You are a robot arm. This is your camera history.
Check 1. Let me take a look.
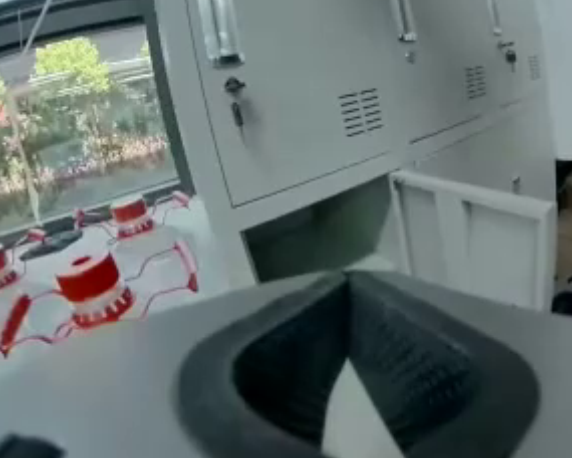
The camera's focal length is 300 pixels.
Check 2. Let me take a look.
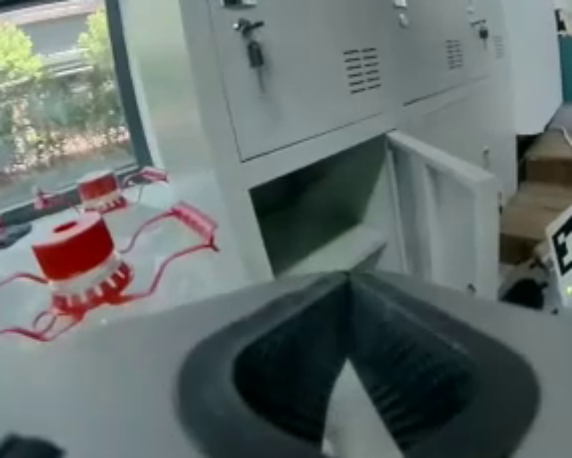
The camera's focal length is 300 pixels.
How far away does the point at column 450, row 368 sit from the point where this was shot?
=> The distance from the camera to the point at column 450, row 368 is 7.0 cm.
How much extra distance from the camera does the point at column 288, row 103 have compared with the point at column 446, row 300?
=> Measured from the camera, the point at column 288, row 103 sits behind the point at column 446, row 300 by 24.1 cm.
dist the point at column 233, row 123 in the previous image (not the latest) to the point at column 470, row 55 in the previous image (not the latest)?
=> The point at column 233, row 123 in the previous image (not the latest) and the point at column 470, row 55 in the previous image (not the latest) sit about 53.7 cm from each other.
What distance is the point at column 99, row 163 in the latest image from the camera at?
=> The camera sees the point at column 99, row 163 in the latest image at a depth of 84.5 cm.
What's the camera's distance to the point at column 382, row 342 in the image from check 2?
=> Along the camera's viewing axis, the point at column 382, row 342 in the image from check 2 is 9.7 cm out.
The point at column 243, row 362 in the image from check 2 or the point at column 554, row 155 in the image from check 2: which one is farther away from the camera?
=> Depth comparison of the point at column 243, row 362 in the image from check 2 and the point at column 554, row 155 in the image from check 2: the farther is the point at column 554, row 155 in the image from check 2.
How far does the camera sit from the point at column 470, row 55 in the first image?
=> The camera is separated from the point at column 470, row 55 in the first image by 49.3 cm.
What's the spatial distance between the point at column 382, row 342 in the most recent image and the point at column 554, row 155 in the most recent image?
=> The real-world distance between the point at column 382, row 342 in the most recent image and the point at column 554, row 155 in the most recent image is approximately 139.0 cm.
